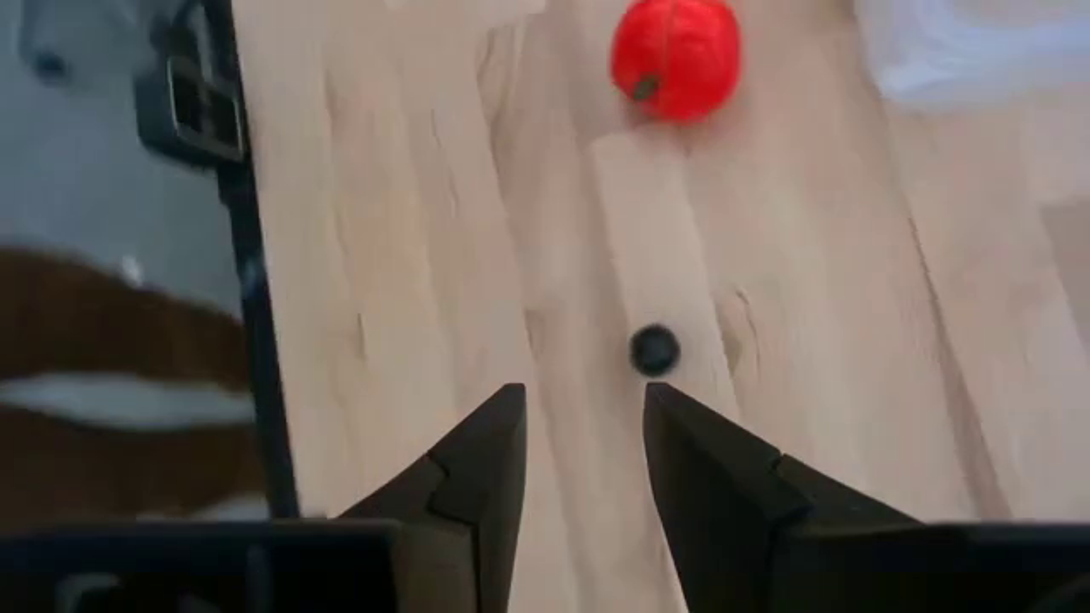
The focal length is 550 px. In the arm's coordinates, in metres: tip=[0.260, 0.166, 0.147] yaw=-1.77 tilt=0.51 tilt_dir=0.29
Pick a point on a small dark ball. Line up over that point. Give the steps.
Small dark ball: at (653, 346)
Spot straight below the gripper: (650, 379)
Error right in the image: about 0.002 m
Error up in the image: about 0.015 m
Image right, in the arm's axes = (cos(yaw), sin(yaw)) = (cos(-1.77), sin(-1.77)) = (-0.198, -0.980)
Image up, in the arm's axes = (-sin(yaw), cos(yaw)) = (0.980, -0.198)
Move = error right * image right + error up * image up = 0.002 * (-0.198, -0.980) + 0.015 * (0.980, -0.198) = (0.014, -0.005) m
Target = tip + move = (0.260, 0.166) + (0.014, -0.005) = (0.274, 0.161) m
Distance to move = sqrt(0.014^2 + (-0.005)^2) = 0.015 m
Lined up already (within 0.02 m)? 0.015 < 0.02, so yes
